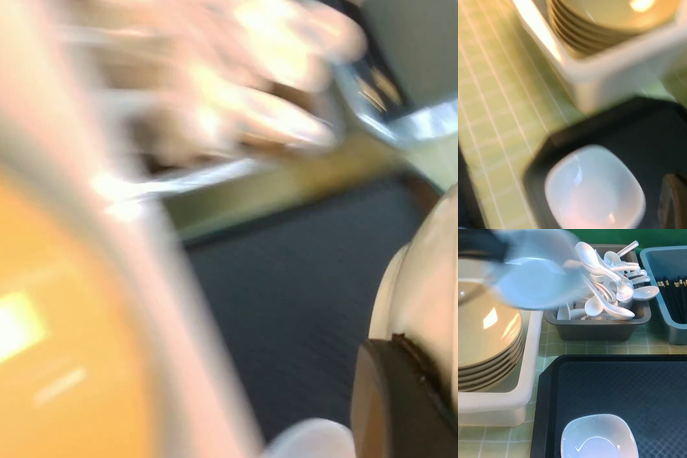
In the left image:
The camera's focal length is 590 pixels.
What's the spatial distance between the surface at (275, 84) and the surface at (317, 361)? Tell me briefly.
Roughly 8.4 inches.
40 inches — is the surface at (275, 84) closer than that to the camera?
Yes
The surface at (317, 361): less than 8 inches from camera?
No
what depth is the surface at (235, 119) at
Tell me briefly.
Roughly 15.3 inches.
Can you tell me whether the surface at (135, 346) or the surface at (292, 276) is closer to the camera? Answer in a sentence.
The surface at (135, 346) is closest.
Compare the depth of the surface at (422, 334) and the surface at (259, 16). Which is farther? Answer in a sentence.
The surface at (259, 16) is more distant.
